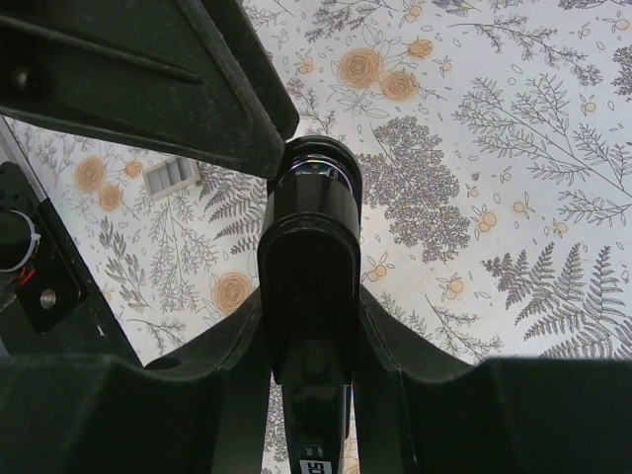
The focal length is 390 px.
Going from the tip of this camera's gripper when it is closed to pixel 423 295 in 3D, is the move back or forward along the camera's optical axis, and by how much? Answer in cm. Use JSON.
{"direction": "forward", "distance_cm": 16.4}

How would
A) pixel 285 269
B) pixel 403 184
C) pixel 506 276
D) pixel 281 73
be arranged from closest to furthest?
pixel 285 269
pixel 506 276
pixel 403 184
pixel 281 73

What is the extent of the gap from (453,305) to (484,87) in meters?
0.185

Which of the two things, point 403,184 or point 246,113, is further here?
point 403,184

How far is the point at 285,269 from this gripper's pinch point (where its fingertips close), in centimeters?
5.0

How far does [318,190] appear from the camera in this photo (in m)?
0.112

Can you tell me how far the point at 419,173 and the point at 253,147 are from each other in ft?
0.765

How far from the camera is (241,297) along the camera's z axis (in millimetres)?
351

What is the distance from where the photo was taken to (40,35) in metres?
0.099

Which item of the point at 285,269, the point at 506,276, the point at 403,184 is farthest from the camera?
the point at 403,184

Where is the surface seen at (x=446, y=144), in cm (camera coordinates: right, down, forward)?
(11.0, -8.1, 32.6)

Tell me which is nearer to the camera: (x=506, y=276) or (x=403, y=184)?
(x=506, y=276)

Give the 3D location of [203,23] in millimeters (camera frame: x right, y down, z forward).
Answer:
(-31, -61, 108)

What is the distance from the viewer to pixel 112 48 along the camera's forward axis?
106 millimetres

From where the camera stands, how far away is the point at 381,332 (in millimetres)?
96

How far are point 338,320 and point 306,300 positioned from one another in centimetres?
1.0

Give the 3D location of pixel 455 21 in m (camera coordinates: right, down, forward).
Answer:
(0.123, -0.195, 0.340)

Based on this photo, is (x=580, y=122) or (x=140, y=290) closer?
(x=580, y=122)

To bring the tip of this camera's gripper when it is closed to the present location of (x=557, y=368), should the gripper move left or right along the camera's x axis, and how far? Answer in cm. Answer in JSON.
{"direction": "right", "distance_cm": 2.2}

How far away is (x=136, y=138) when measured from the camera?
0.116 m

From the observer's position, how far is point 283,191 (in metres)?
0.115

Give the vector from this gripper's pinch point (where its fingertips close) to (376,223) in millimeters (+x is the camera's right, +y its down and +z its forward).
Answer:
(53, -34, 182)

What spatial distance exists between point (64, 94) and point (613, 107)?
36.3 cm

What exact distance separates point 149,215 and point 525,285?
0.346m

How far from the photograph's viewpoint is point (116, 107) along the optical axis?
4.55 inches

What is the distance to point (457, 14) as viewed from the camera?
0.340m
